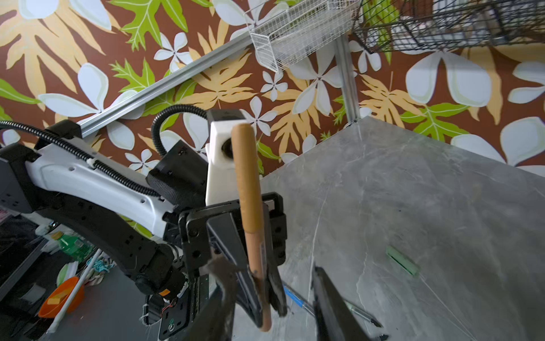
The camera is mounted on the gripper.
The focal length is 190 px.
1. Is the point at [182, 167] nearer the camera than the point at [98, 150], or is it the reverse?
It looks like the point at [182, 167] is nearer.
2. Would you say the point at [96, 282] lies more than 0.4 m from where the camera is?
Yes
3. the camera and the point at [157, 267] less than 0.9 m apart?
Yes
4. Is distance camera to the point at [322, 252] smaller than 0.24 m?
No
